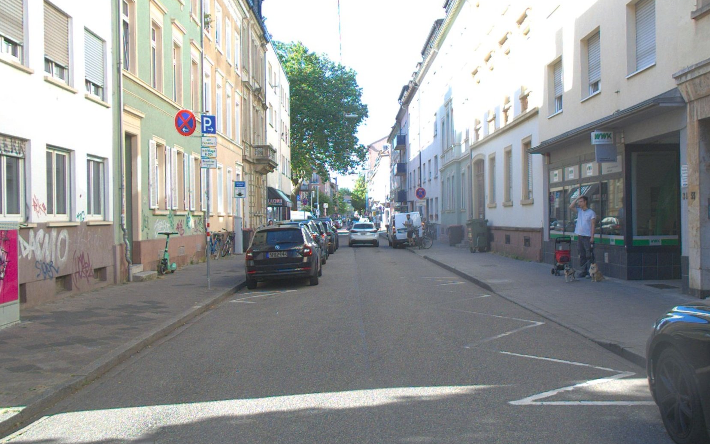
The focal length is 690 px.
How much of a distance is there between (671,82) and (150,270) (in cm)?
1406

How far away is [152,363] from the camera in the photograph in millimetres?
8148

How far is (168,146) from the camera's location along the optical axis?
21.8 m

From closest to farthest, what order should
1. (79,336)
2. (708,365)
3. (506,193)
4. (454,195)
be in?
(708,365)
(79,336)
(506,193)
(454,195)

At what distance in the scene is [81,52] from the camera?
14886mm

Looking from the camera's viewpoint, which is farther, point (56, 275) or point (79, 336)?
point (56, 275)

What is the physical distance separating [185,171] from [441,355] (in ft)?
57.1

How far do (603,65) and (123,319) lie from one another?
11607 mm

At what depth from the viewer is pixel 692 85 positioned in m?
11.6

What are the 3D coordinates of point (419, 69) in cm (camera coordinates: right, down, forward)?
(543, -1226, 5839)

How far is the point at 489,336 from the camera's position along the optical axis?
9294mm

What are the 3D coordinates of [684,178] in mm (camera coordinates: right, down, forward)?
(5836, -736, 12163)

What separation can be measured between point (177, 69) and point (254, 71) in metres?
17.1

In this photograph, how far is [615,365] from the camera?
24.6 ft

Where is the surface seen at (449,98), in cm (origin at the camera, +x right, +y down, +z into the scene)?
(540, -670, 3929)

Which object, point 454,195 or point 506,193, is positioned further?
point 454,195

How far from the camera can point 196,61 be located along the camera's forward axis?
84.6 feet

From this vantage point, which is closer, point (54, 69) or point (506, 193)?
point (54, 69)

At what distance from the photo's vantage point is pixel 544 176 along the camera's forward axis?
69.8 ft

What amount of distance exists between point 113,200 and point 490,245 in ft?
55.5

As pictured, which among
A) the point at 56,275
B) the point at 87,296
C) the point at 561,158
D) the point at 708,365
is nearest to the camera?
the point at 708,365

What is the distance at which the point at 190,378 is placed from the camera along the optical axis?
7289 mm

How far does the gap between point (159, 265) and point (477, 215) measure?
17.1 m
